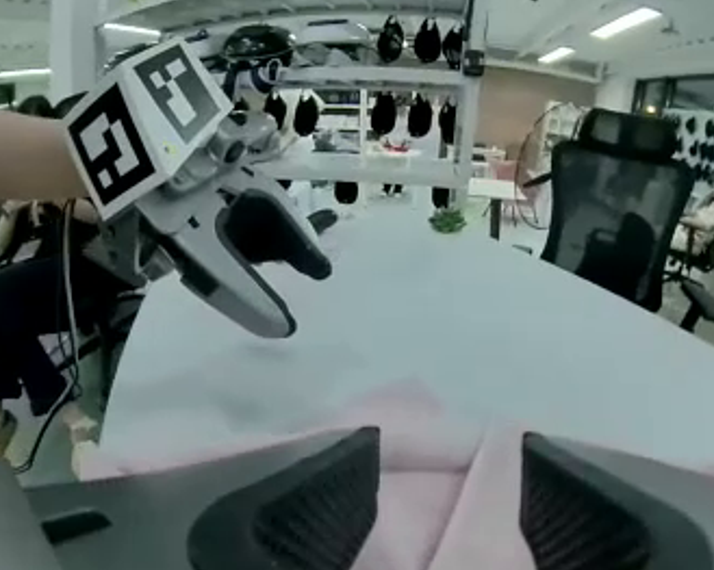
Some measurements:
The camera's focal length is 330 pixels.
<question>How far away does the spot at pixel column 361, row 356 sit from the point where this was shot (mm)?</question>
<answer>364 mm</answer>
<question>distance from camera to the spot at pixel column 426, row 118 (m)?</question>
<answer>1.696 m</answer>
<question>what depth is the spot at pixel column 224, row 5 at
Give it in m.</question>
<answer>1.422 m</answer>
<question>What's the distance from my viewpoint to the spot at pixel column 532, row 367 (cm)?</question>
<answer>31.6 cm</answer>
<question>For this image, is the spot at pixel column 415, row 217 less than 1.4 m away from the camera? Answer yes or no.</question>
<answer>Yes</answer>
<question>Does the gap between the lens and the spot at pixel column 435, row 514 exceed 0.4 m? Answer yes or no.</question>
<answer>No</answer>
